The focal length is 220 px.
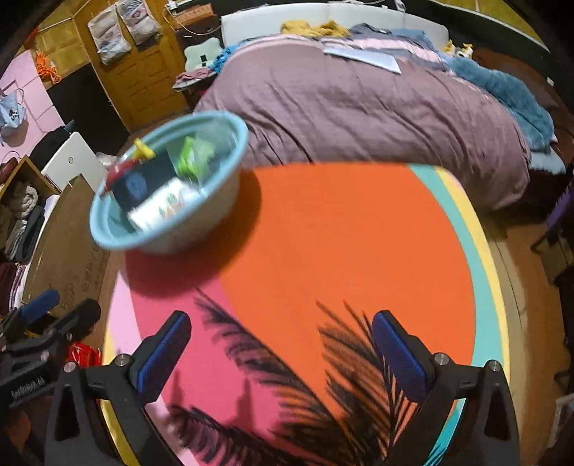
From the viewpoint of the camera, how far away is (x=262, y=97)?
0.447m

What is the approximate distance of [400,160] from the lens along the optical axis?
1.524 ft

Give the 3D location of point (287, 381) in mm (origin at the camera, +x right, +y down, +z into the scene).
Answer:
(7, 141, 207)

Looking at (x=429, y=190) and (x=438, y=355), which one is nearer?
(x=438, y=355)

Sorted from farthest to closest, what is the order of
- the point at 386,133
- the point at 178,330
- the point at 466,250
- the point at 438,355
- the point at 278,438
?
the point at 386,133 → the point at 466,250 → the point at 278,438 → the point at 178,330 → the point at 438,355

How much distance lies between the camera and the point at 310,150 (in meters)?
0.463

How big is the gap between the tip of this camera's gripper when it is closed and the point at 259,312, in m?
0.127

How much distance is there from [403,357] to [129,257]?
15.83 inches

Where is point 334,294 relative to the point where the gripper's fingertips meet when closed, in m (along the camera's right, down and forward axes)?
(0.060, 0.015, 0.117)

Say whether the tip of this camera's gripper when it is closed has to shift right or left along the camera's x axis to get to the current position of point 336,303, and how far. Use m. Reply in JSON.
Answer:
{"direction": "right", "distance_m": 0.062}

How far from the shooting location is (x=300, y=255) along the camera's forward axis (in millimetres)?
275

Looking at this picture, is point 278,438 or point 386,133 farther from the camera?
point 386,133

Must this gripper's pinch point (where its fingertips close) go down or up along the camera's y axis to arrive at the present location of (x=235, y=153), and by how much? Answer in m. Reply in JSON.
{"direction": "up", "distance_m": 0.149}

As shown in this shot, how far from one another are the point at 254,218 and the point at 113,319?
0.938 ft

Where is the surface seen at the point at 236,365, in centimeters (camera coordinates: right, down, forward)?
(-5.0, 12.9, 22.0)

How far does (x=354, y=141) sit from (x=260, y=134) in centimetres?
22.1

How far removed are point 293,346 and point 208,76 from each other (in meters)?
1.812

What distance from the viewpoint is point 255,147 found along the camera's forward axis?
0.462 metres

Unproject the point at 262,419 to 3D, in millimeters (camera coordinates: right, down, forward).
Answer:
(-20, 184, 188)

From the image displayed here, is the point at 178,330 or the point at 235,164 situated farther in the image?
the point at 235,164

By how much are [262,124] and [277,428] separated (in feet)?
1.858

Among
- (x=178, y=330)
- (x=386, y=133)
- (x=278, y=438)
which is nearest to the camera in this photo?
(x=178, y=330)

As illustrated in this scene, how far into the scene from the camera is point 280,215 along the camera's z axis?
307 mm

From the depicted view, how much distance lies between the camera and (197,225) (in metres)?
0.257

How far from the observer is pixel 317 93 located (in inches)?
17.22

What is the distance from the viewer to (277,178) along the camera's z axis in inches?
13.40

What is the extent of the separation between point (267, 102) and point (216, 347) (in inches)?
20.51
